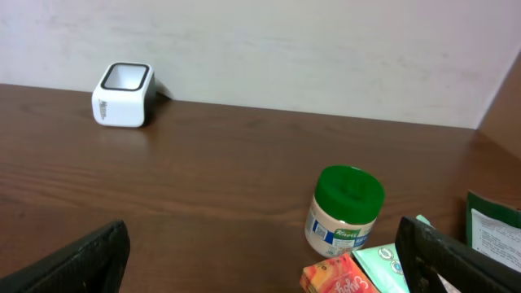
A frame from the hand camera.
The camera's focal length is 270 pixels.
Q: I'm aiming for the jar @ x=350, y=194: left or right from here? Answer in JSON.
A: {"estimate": "right"}
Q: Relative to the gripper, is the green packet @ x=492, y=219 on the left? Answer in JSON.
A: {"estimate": false}
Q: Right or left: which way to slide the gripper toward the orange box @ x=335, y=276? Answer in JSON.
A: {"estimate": "right"}
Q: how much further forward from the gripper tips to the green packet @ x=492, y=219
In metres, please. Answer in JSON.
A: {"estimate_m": 0.20}
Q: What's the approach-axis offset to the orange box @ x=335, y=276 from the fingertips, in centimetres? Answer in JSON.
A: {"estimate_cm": 9}
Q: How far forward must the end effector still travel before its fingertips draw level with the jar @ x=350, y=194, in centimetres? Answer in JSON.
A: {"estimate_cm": 14}
